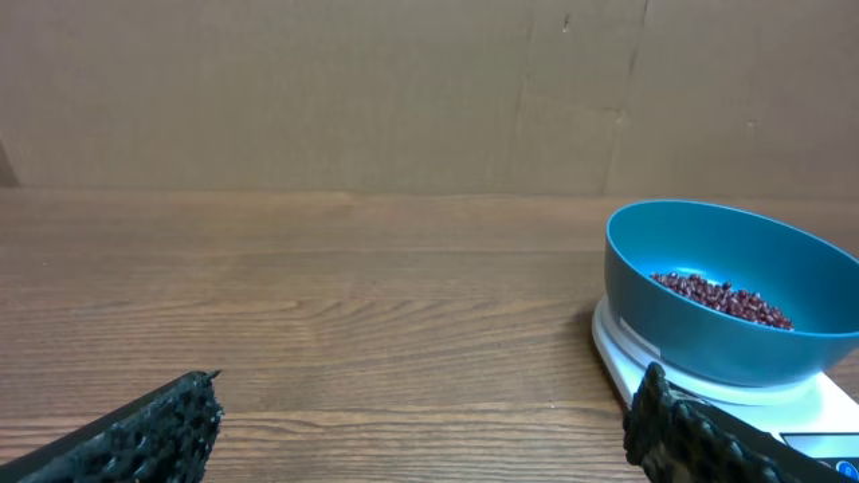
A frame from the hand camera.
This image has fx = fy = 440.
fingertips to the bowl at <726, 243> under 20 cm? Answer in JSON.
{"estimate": false}
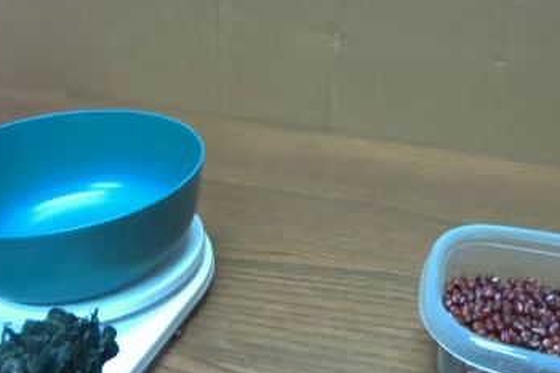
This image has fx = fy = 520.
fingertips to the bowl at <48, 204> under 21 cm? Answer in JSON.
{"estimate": false}
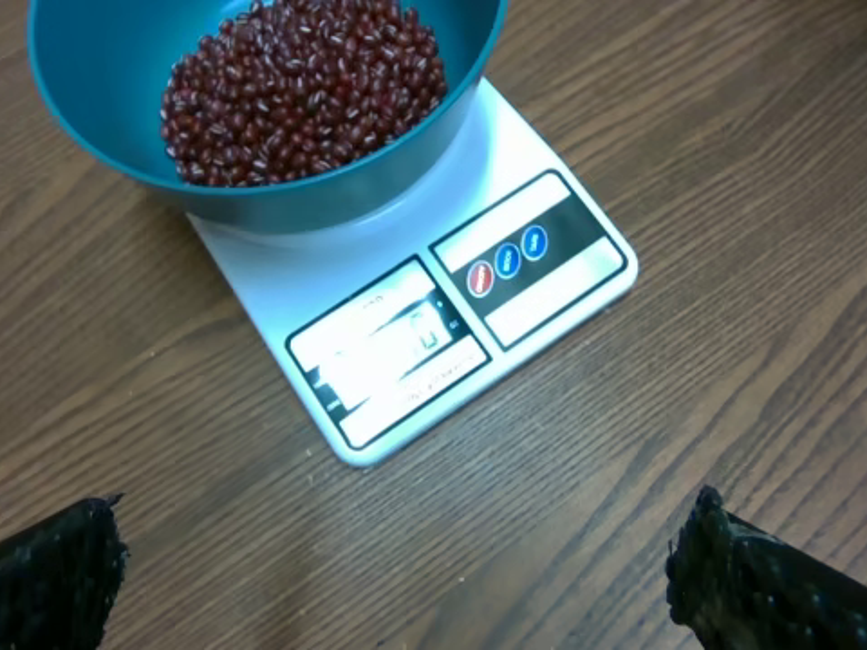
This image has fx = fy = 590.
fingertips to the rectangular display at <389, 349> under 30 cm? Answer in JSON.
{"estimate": true}
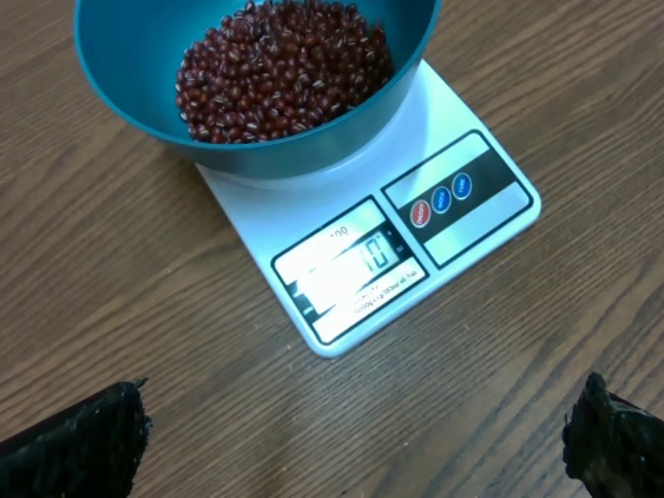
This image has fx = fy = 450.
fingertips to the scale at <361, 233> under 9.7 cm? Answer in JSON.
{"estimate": false}
